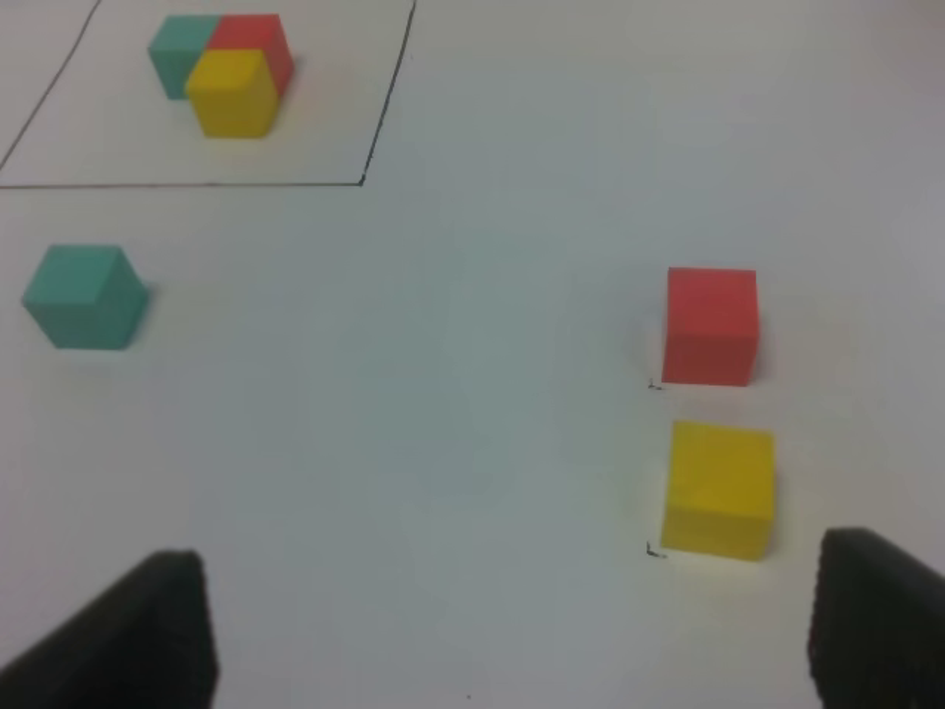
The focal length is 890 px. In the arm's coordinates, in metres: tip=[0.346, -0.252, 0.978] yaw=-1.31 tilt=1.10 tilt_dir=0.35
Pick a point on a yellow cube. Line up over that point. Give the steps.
Yellow cube: at (719, 489)
Where the gripper would land: below the image
Offset right in the image ~ 0.056 m
Offset up in the image ~ 0.118 m
Image right, in the arm's axes = (cos(yaw), sin(yaw)) = (cos(-1.31), sin(-1.31)) = (0.258, -0.966)
Image up, in the arm's axes = (-sin(yaw), cos(yaw)) = (0.966, 0.258)
Move = offset right * image right + offset up * image up = 0.056 * (0.258, -0.966) + 0.118 * (0.966, 0.258) = (0.128, -0.024) m
Target = tip + move = (0.346, -0.252) + (0.128, -0.024) = (0.474, -0.276) m
Distance to move = sqrt(0.128**2 + (-0.024)**2) = 0.130 m
Lined up before the move (within 0.02 m)? 0.130 >= 0.02, so no
